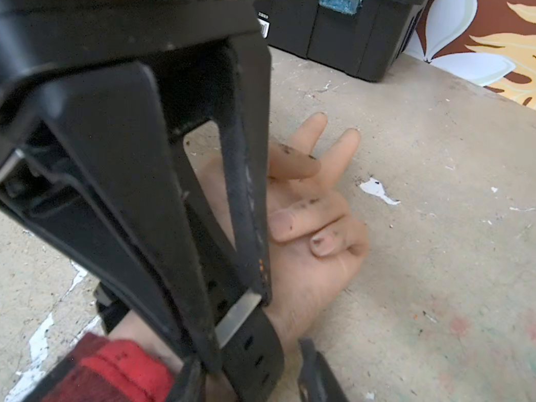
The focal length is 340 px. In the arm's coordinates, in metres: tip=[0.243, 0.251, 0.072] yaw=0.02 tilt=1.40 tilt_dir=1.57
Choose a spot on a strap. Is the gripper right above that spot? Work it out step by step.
Strap: pixel (260, 375)
Where the gripper would land: (254, 372)
Error right in the image ≈ 0.004 m
Error up in the image ≈ 0.005 m
Image right, in the arm's axes = (cos(yaw), sin(yaw)) = (cos(0.02), sin(0.02)) = (1.000, 0.020)
Image up, in the arm's axes = (-sin(yaw), cos(yaw)) = (-0.020, 1.000)
Move = error right × image right + error up × image up = 0.004 × (1.000, 0.020) + 0.005 × (-0.020, 1.000) = (0.004, 0.005) m
Goal = tip + move = (0.243, 0.251) + (0.004, 0.005) = (0.247, 0.256) m
Length of the move = √(0.004² + 0.005²) = 0.006 m
Lined up (within 0.02 m)? 0.006 < 0.02, so yes
